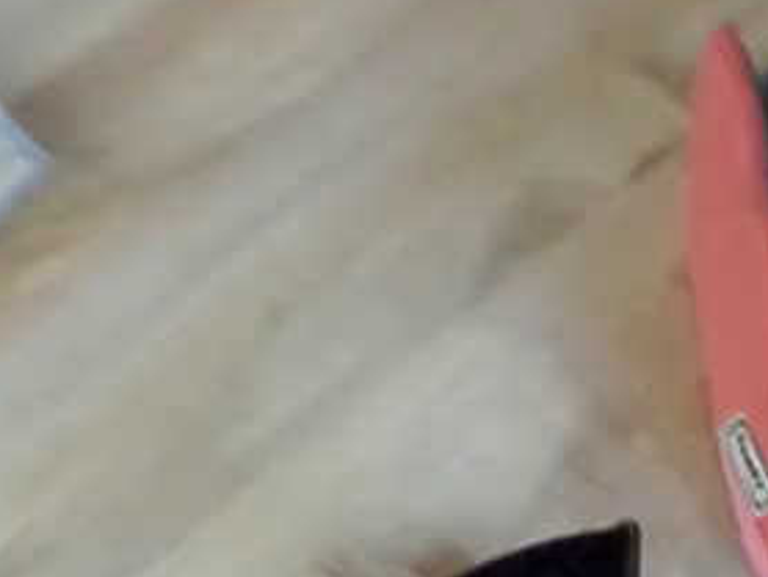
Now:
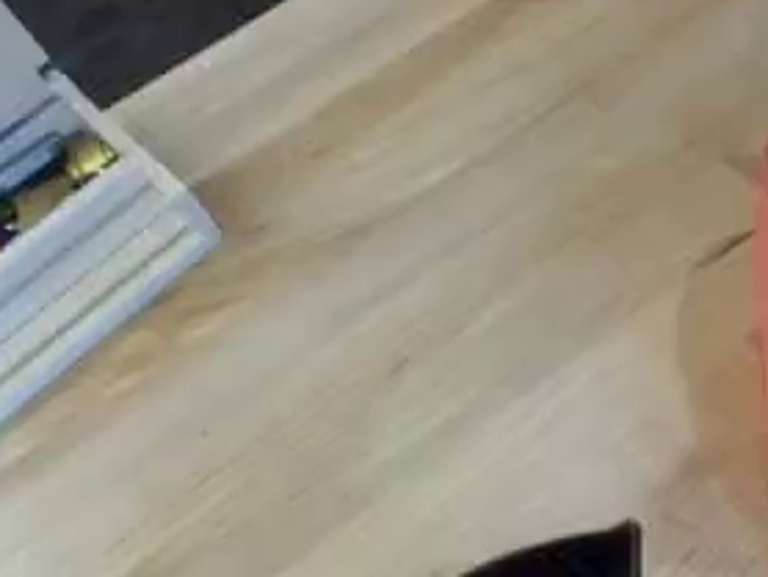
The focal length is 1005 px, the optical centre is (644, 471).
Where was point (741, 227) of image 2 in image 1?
[655, 143]
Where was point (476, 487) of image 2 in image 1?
[376, 453]
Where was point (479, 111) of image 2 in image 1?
[349, 4]
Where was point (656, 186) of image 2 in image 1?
[559, 95]
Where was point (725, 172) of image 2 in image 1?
[637, 78]
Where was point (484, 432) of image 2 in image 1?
[381, 389]
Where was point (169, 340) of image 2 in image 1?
[2, 290]
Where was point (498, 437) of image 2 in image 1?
[397, 395]
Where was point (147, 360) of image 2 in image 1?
out of view
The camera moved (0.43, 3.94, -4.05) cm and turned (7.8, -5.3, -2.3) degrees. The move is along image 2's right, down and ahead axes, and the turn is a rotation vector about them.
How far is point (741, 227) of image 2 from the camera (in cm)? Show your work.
Same point in image 1: (655, 143)
Lens distortion: small
With the camera's turn undone = (655, 143) rotated by (-7.8, 5.3, 2.3) degrees = (757, 290)
Parallax in y = 290 - 227 = 63 px
Pixels from centre = 290 - 471 = -181 px
Depth = (focal length * move down - pixels from centre * move ahead) / parallax = (1005 * 3.94 - (-181) * (-4.05)) / 63 = (3959.7 - 733.05) / 63 = 3226.65 / 63 = 51.2 cm
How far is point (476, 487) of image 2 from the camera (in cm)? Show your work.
Same point in image 1: (376, 453)
Lens distortion: small
With the camera's turn undone = (376, 453) rotated by (-7.8, 5.3, 2.3) degrees = (470, 581)
Parallax in y = 581 - 487 = 94 px
Pixels from centre = 581 - 471 = 110 px
Depth = (focal length * move down - pixels from centre * move ahead) / parallax = (1005 * 3.94 - 110 * (-4.05)) / 94 = (3959.7 - (-445.5)) / 94 = 4405.2 / 94 = 46.9 cm
